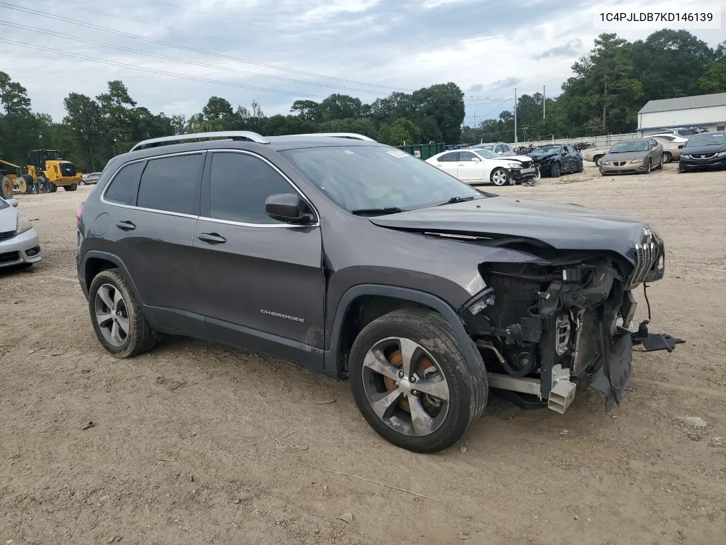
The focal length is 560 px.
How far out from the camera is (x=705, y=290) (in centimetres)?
603

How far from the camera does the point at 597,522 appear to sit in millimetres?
2592

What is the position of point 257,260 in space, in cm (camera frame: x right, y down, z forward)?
(-69, -8, 366)

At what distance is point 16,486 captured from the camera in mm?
3080

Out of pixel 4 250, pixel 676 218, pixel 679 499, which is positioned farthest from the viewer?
pixel 676 218

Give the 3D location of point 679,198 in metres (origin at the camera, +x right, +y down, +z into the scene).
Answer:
(7.75, -1.80, 13.64)

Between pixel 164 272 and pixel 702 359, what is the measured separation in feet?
13.7

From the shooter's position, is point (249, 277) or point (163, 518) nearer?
point (163, 518)

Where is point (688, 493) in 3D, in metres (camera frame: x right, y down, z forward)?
(1.60, 1.09, 2.75)

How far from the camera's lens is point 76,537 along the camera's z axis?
2.64 metres

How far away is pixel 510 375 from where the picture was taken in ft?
10.2

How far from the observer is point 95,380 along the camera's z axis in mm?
4480

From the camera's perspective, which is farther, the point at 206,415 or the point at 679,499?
the point at 206,415

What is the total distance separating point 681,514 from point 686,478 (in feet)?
1.05

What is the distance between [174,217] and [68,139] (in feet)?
281

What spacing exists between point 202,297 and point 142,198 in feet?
3.77

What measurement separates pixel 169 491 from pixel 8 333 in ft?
13.0

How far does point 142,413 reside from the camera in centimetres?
387

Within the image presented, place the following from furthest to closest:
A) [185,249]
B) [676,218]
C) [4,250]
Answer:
[676,218], [4,250], [185,249]

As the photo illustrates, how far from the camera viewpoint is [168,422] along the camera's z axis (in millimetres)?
3719

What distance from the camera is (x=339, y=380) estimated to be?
12.1 feet

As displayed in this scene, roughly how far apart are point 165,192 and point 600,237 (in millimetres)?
3239

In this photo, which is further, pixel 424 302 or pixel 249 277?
pixel 249 277
